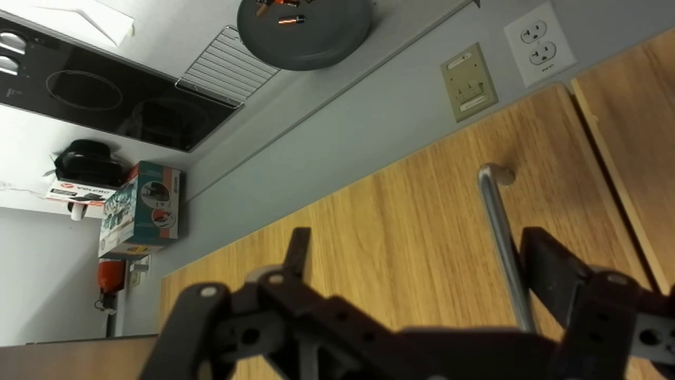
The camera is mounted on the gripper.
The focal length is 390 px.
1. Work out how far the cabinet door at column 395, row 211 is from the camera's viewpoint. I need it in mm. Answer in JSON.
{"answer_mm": 244}
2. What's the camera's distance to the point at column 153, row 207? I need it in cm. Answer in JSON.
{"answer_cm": 123.5}
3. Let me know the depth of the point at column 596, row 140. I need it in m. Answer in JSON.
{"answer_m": 0.169}
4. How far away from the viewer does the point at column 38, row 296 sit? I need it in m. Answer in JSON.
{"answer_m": 1.459}
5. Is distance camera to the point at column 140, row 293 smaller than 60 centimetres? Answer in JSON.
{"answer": false}
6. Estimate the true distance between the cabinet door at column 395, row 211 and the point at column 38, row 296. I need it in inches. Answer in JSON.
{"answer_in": 68.1}
